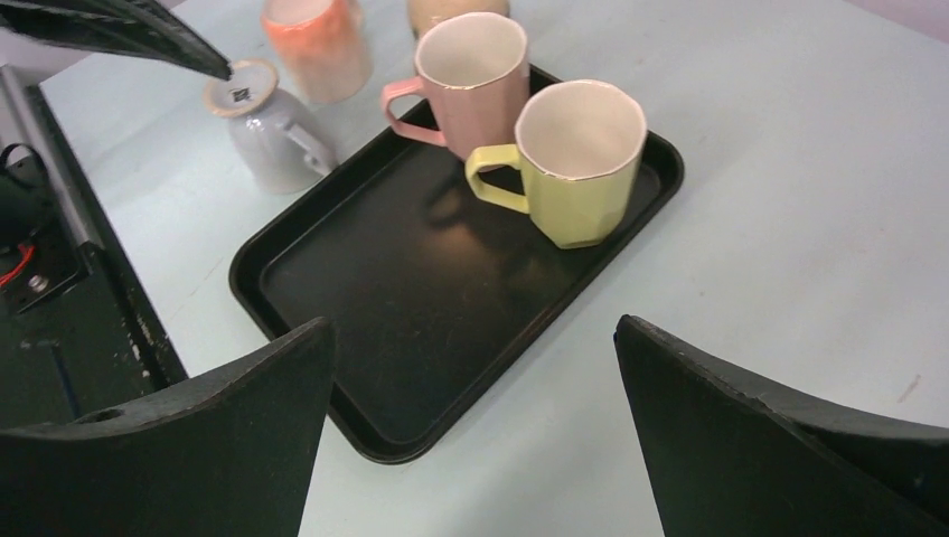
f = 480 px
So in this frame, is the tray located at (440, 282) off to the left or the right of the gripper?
left
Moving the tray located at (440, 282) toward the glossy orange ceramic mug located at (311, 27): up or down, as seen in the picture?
up
